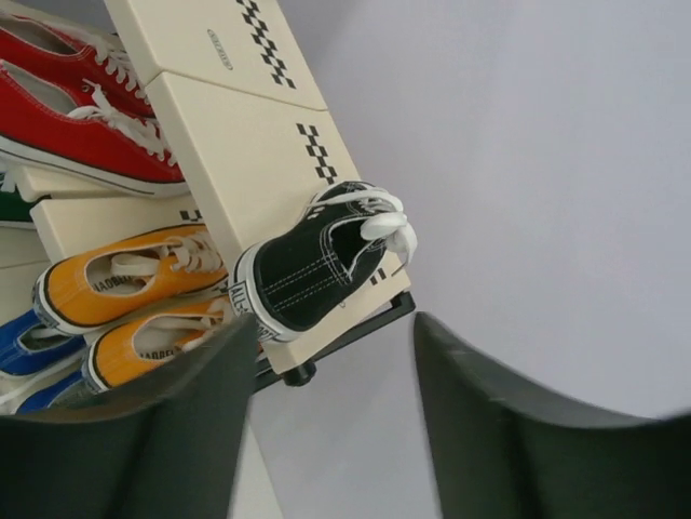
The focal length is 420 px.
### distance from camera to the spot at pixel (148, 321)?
36.8 cm

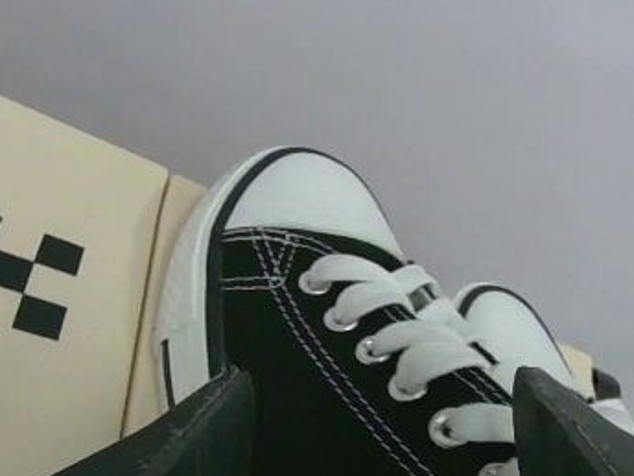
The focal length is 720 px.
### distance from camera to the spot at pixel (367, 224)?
24.1 cm

